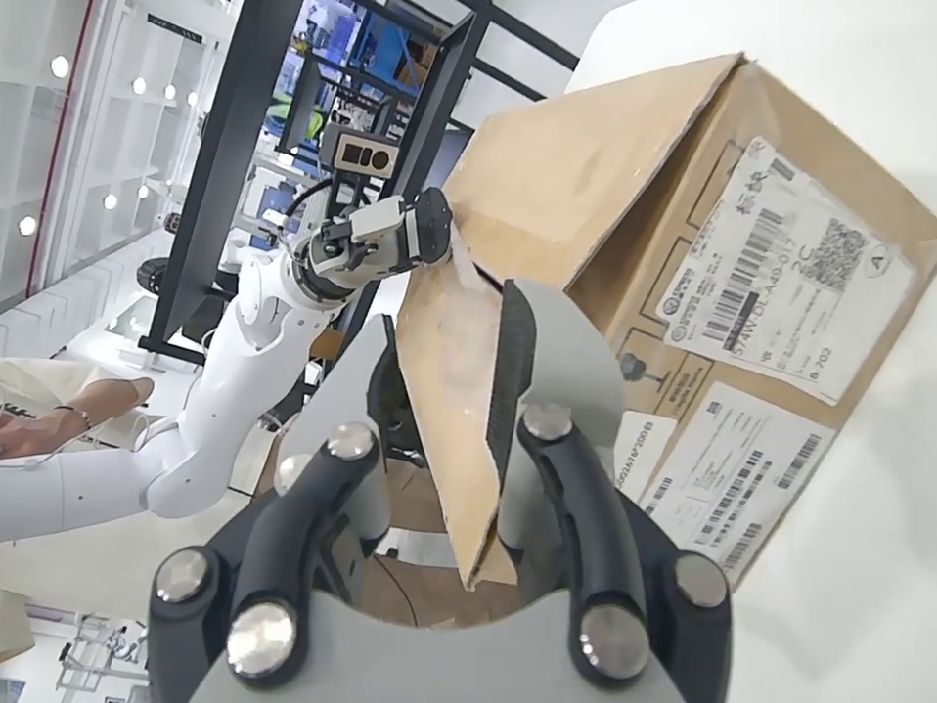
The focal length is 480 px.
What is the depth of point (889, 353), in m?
0.226
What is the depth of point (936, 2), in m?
0.249
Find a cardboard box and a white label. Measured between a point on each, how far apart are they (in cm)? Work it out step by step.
Cardboard box: at (750, 266), depth ≈ 18.9 cm
White label: at (784, 287), depth ≈ 19.7 cm
Difference in the image plane ≈ 2.2 cm
Depth difference = 19.7 - 18.9 = 0.8 cm
Distance = √(difference in the image plane² + depth difference²) = √(2.2² + 0.8²) = 2.3 cm
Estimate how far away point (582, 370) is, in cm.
9.4
